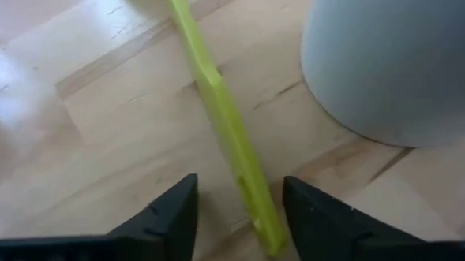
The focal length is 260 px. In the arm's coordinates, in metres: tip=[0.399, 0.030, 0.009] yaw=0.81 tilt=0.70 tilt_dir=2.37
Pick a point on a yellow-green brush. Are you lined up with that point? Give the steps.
Yellow-green brush: at (223, 123)
Where the gripper would land if lowered straight down: (244, 186)
Error right in the picture ≈ -0.009 m
Error up in the picture ≈ 0.022 m
Picture right, in the arm's axes = (cos(yaw), sin(yaw)) = (cos(0.81), sin(0.81)) = (0.689, 0.724)
Picture up, in the arm's axes = (-sin(yaw), cos(yaw)) = (-0.724, 0.689)
Move = error right · picture right + error up · picture up = -0.009 · (0.689, 0.724) + 0.022 · (-0.724, 0.689) = (-0.022, 0.009) m
Target = tip + move = (0.399, 0.030) + (-0.022, 0.009) = (0.377, 0.039) m
Length of the move = √((-0.022)² + 0.009²) = 0.024 m
Lined up (within 0.02 m)? 0.024 ≥ 0.02, so no
